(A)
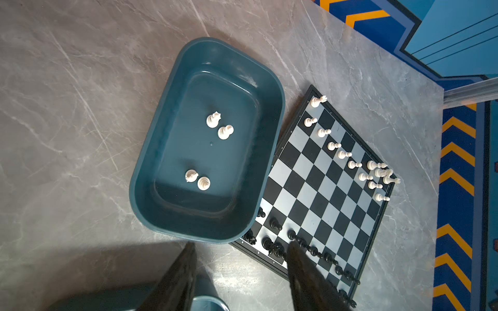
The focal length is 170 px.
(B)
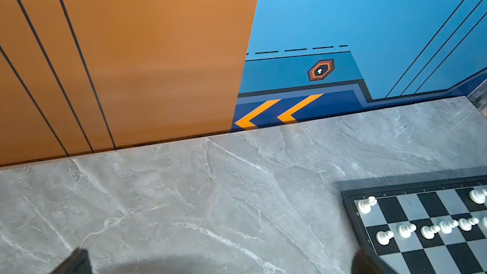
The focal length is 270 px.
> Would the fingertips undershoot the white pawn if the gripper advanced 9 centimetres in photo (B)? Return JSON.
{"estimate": true}
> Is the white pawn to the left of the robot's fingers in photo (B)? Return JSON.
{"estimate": false}
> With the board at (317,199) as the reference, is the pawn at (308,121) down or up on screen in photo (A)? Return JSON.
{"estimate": "up"}
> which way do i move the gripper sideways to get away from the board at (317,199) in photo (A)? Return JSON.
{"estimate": "left"}
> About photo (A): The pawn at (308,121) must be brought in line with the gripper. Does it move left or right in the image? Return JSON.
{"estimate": "left"}
